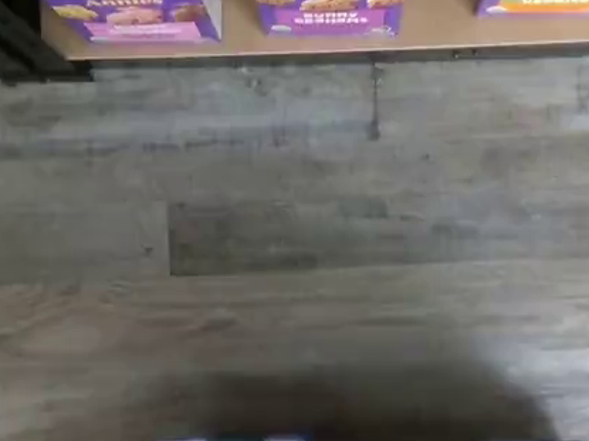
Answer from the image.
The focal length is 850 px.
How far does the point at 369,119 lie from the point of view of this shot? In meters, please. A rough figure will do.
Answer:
0.96 m.
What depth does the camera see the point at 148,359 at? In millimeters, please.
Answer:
950 mm.
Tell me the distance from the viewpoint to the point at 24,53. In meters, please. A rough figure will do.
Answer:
0.90 m.
